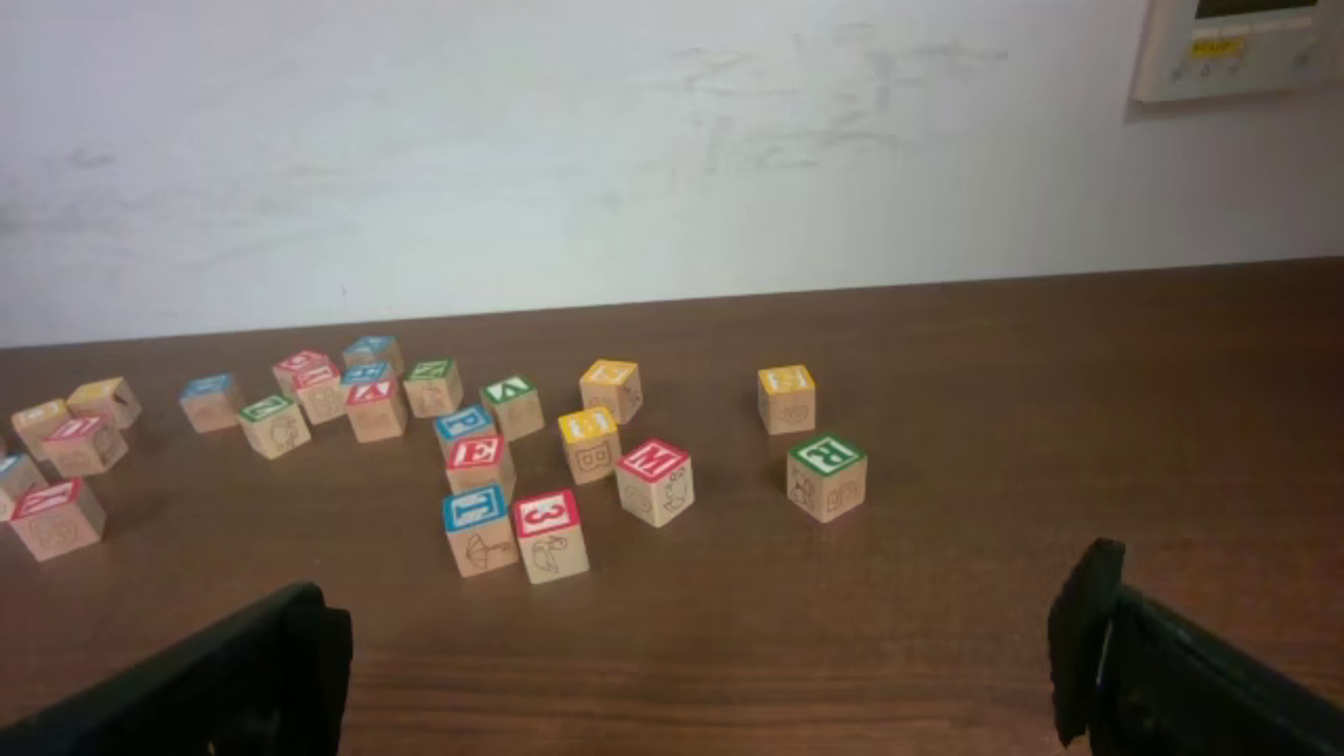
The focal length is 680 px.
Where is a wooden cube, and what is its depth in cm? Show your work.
Position in the image: (553, 547)
Opposite edges: (540, 495), (560, 577)
Size in the image = sqrt((560 - 540)^2 + (577 - 495)^2) = 84 px
Real size ≈ 4.1 cm
Depth = focal length * real size / size in the image = 680 * 4.1 / 84 = 33.2 cm
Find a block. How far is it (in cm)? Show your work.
Position in the image: (828, 463)
Opposite edges: (822, 521), (829, 436)
Size in the image = sqrt((829 - 822)^2 + (521 - 436)^2) = 85 px
Real size ≈ 4.5 cm
Depth = focal length * real size / size in the image = 680 * 4.5 / 85 = 36.0 cm
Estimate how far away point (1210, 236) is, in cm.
58.0
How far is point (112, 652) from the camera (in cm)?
32.3
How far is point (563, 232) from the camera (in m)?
0.603
